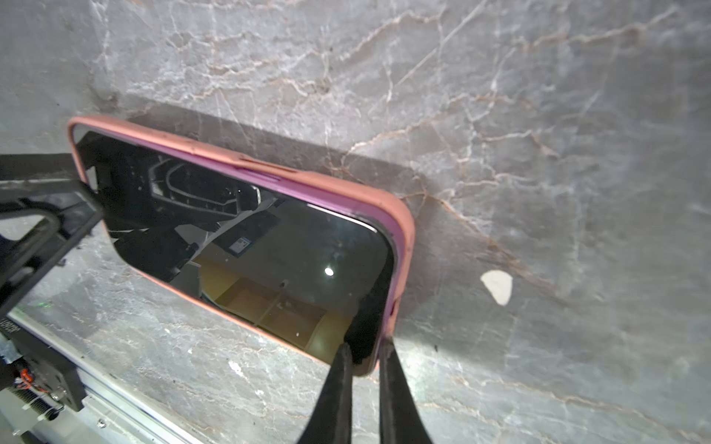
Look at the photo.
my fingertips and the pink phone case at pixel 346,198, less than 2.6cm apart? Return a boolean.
False
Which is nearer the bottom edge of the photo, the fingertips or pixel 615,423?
Pixel 615,423
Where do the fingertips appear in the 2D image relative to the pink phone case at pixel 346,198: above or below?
Below
